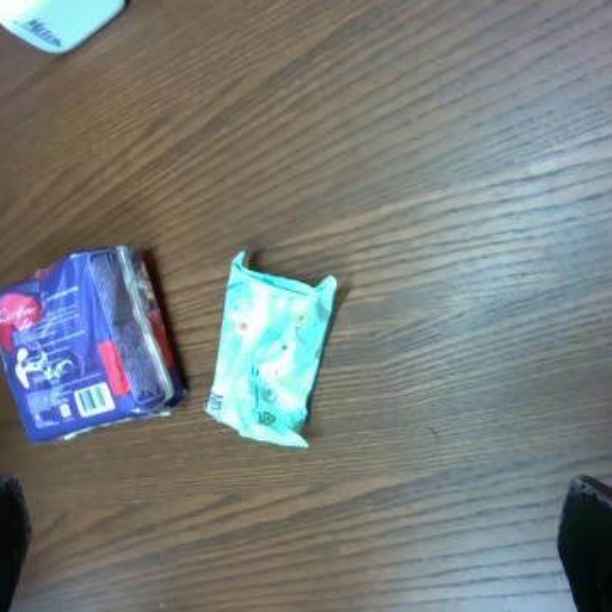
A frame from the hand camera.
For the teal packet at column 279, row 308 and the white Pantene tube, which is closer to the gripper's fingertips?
The teal packet
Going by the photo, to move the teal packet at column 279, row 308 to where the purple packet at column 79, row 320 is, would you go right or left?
Left
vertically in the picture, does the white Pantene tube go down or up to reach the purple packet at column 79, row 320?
Down
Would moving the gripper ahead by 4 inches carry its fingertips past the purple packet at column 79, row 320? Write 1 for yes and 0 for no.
0
